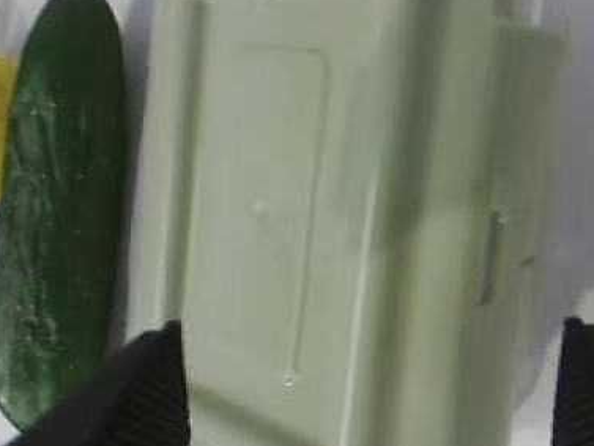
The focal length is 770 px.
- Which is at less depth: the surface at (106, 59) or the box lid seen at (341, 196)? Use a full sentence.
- Of the two, the surface at (106, 59) and the box lid seen at (341, 196), the one nearest the camera is the box lid seen at (341, 196).
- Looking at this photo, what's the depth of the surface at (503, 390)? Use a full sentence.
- The z-distance from the camera to the surface at (503, 390) is 15.1 cm.
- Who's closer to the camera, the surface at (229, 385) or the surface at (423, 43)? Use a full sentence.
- Of the surface at (229, 385) and the surface at (423, 43), the shallower in depth is the surface at (423, 43).
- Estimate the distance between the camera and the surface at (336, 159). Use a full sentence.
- Judging by eye, the surface at (336, 159) is 15.4 cm from the camera.
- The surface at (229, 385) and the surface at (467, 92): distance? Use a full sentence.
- The Euclidean distance from the surface at (229, 385) to the surface at (467, 92) measures 8.8 cm.
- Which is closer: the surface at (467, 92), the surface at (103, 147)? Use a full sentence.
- Of the surface at (467, 92) and the surface at (103, 147), the lower depth value goes to the surface at (467, 92).
